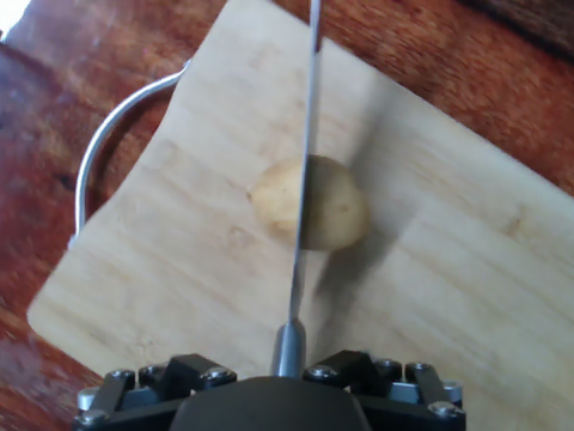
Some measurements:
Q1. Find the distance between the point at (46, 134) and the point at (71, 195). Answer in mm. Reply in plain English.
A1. The actual distance between the point at (46, 134) and the point at (71, 195) is close to 40 millimetres.

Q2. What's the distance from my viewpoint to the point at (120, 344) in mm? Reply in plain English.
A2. The point at (120, 344) has a depth from the camera of 313 millimetres.

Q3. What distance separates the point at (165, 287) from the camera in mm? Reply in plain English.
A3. The estimated depth of the point at (165, 287) from the camera is 312 millimetres.

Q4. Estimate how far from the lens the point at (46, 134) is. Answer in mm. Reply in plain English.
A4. The distance between the lens and the point at (46, 134) is 326 millimetres.

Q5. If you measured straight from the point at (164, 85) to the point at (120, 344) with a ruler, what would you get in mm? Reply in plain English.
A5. The vector from the point at (164, 85) to the point at (120, 344) has a length of 153 millimetres.

